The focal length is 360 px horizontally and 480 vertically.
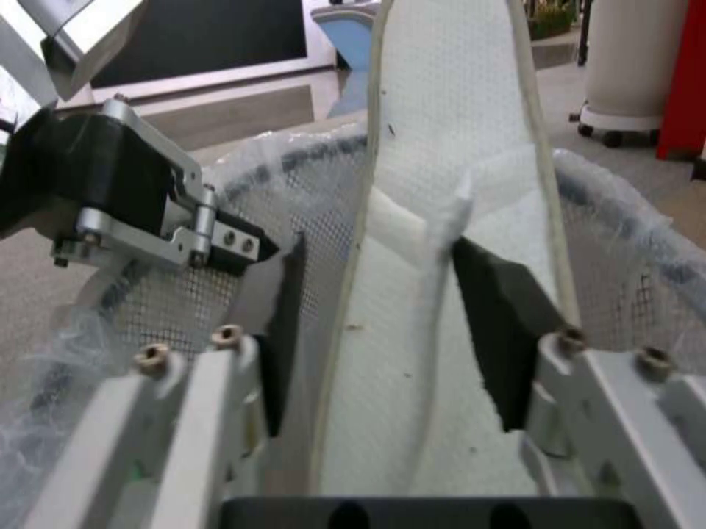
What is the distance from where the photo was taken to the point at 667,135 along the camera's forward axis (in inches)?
49.27

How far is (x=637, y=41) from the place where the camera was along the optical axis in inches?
50.55

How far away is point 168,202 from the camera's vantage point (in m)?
0.148

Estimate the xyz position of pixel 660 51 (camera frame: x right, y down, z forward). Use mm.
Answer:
(1111, -576, 1262)

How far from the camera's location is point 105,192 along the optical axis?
12.4 centimetres

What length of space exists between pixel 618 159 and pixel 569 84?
1.435 meters

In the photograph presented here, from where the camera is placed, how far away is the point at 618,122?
1372mm

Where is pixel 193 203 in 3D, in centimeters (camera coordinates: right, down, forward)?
(-6.9, -1.9, 15.1)

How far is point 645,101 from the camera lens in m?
1.335

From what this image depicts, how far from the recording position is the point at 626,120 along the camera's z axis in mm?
1352

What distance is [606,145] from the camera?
1.333 meters

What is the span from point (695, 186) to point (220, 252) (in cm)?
131.7

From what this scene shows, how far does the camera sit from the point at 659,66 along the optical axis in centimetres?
127.6

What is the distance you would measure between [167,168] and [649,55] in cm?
171.6

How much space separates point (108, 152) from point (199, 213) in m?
0.036

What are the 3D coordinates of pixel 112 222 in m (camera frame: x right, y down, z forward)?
(-0.084, -0.011, 0.122)

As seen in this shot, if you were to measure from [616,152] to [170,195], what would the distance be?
5.141 feet
